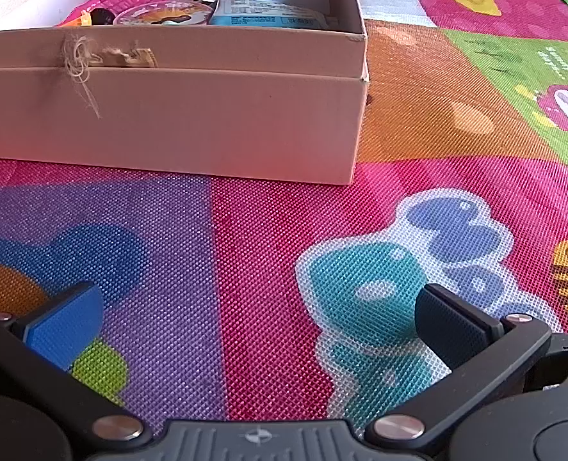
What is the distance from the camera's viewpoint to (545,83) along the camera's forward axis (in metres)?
0.332

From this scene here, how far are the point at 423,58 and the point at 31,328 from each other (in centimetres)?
30.8

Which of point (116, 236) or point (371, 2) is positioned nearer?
point (116, 236)

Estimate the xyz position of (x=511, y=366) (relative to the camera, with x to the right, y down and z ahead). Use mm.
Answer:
(39, 24, 73)

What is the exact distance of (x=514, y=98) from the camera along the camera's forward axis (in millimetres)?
297

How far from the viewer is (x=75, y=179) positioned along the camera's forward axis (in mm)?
200

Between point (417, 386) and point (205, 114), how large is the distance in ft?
0.412

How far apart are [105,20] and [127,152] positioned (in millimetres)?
90

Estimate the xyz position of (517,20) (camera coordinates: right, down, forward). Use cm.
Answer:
(23.8, -20.2, 40.4)

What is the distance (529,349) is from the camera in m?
0.077

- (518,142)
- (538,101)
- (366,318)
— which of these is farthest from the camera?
(538,101)

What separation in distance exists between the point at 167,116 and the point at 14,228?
0.080 m

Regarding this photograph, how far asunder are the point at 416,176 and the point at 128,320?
13.8 cm

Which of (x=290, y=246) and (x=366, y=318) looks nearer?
(x=366, y=318)

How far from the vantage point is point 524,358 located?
0.247 ft

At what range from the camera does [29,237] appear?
6.80 inches

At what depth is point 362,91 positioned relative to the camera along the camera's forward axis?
172mm

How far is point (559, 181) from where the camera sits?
220 millimetres

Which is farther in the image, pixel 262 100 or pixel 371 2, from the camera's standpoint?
pixel 371 2

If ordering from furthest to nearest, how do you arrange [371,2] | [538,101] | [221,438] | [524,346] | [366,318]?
1. [371,2]
2. [538,101]
3. [366,318]
4. [524,346]
5. [221,438]

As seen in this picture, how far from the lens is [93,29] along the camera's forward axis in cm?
15.8

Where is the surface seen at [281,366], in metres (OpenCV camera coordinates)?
(0.000, 0.042, 0.143)
